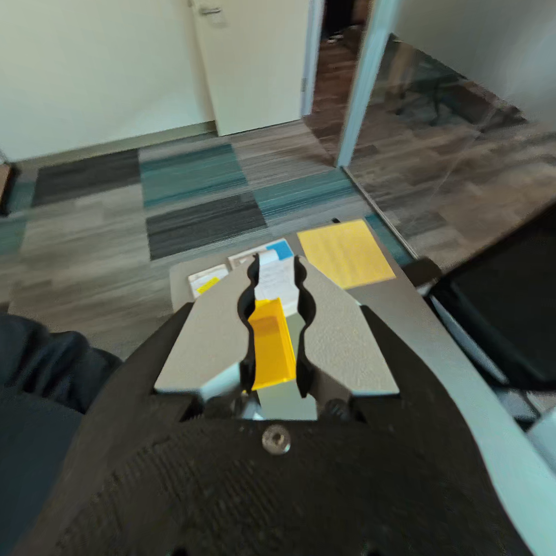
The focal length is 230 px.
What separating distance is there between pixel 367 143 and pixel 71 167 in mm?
2956

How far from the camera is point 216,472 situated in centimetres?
4.5

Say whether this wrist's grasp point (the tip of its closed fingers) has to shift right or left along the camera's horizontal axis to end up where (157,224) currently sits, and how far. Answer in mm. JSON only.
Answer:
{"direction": "left", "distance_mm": 974}

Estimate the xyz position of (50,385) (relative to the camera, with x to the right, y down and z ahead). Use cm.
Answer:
(-32.0, 15.1, 32.8)

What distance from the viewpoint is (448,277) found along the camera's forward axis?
2.989 feet

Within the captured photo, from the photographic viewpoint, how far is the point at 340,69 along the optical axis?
324.5cm

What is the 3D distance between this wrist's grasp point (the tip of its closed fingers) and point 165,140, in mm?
2961

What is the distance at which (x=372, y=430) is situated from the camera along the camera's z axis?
52 mm

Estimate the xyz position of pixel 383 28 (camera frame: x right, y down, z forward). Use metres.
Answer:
(0.640, -1.514, 1.415)

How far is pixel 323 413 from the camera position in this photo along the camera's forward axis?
0.190 feet

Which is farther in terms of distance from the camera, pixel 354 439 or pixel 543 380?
pixel 543 380

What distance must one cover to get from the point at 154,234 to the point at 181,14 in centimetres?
168.3

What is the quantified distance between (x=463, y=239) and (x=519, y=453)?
5.438ft

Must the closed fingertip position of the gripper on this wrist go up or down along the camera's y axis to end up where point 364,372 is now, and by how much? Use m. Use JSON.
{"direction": "down", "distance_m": 0.042}

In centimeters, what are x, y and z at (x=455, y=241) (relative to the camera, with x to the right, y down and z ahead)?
(135.0, -28.1, 177.5)

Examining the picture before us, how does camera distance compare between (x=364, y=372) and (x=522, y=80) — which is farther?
(x=522, y=80)

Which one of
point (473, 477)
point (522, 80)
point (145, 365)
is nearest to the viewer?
point (473, 477)

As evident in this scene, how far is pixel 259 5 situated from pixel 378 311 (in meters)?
2.472

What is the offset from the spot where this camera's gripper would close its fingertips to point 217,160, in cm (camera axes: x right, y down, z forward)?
(-59.6, -113.6, 213.8)

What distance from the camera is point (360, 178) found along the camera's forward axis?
2148mm

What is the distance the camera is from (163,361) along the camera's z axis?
0.231 ft

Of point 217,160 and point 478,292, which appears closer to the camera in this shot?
point 478,292

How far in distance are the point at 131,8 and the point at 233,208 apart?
152.6 centimetres

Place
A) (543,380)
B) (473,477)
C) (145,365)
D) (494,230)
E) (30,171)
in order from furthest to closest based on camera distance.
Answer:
(30,171), (494,230), (543,380), (145,365), (473,477)

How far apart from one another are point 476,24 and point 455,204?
126.0 cm

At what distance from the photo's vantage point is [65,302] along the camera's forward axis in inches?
61.49

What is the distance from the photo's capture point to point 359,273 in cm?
79.5
